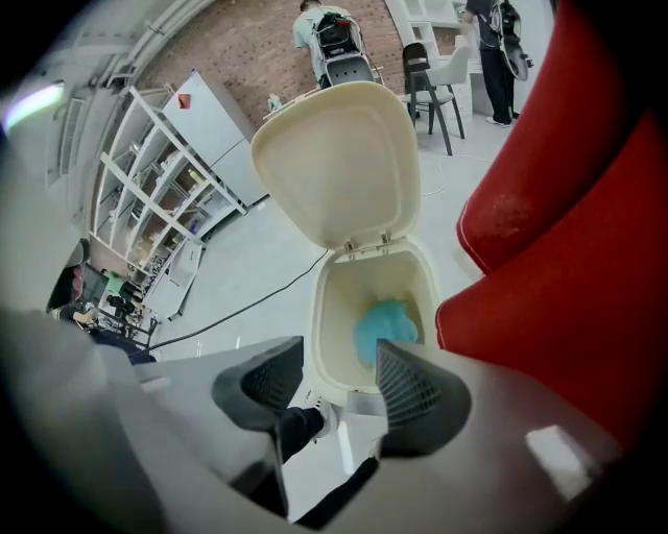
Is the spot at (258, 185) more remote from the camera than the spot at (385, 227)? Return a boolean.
True

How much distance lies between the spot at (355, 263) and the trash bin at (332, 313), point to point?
Approximately 11.1 centimeters

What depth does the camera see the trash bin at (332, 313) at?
Approximately 30.8 centimeters

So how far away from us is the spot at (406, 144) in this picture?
Approximately 13.2 centimeters

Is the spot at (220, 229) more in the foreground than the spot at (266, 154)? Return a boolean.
False

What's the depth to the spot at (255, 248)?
Approximately 122.4 centimeters

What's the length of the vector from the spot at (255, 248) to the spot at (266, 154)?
Approximately 124.5 centimeters

